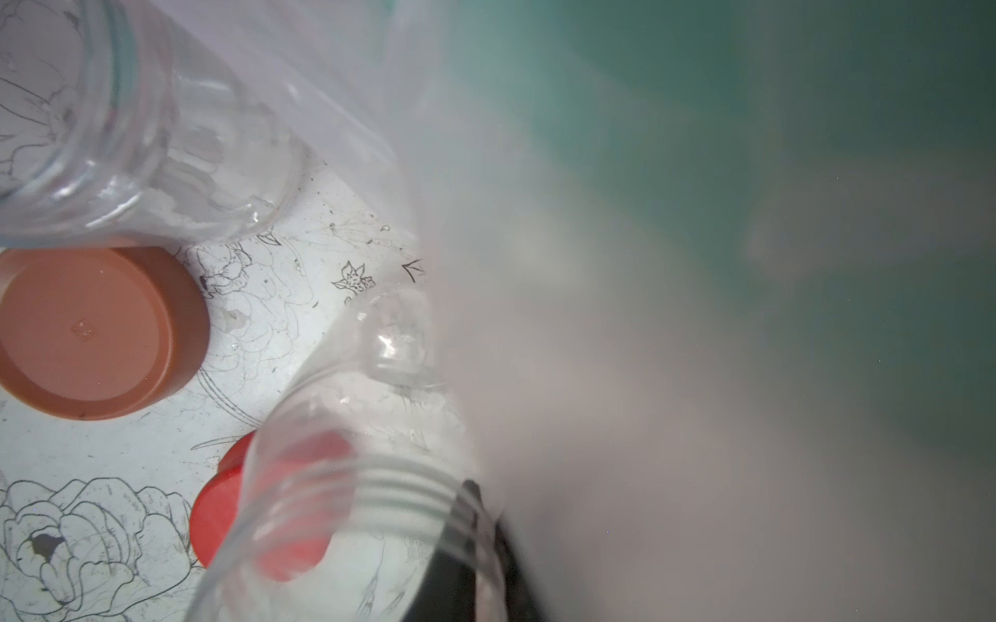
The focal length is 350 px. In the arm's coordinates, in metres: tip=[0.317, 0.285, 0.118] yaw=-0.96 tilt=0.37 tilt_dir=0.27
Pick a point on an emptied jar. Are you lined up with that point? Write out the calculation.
Emptied jar: pixel (147, 154)
Where the gripper would land: (491, 504)
Gap right in the picture ≈ -0.085 m
Gap up in the picture ≈ 0.085 m
Picture right, in the arm's axes = (cos(yaw), sin(yaw)) = (cos(-0.96), sin(-0.96)) = (0.574, -0.819)
Picture up, in the arm's axes = (-sin(yaw), cos(yaw)) = (0.819, 0.574)
Move = gap right * picture right + gap up * picture up = -0.085 * (0.574, -0.819) + 0.085 * (0.819, 0.574) = (0.021, 0.118) m
Goal = tip + move = (0.317, 0.285) + (0.021, 0.118) = (0.338, 0.403) m
Distance to move = sqrt(0.021^2 + 0.118^2) = 0.120 m
Lined up (within 0.02 m)? 0.120 >= 0.02, so no
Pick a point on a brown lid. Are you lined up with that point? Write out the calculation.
Brown lid: pixel (101, 312)
Where the gripper would land: (491, 504)
Gap right in the picture ≈ -0.166 m
Gap up in the picture ≈ 0.038 m
Picture right, in the arm's axes = (cos(yaw), sin(yaw)) = (cos(-0.96), sin(-0.96)) = (0.574, -0.819)
Picture up, in the arm's axes = (-sin(yaw), cos(yaw)) = (0.819, 0.574)
Move = gap right * picture right + gap up * picture up = -0.166 * (0.574, -0.819) + 0.038 * (0.819, 0.574) = (-0.064, 0.158) m
Goal = tip + move = (0.317, 0.285) + (-0.064, 0.158) = (0.253, 0.443) m
Distance to move = sqrt((-0.064)^2 + 0.158^2) = 0.170 m
Lined up (within 0.02 m)? 0.170 >= 0.02, so no
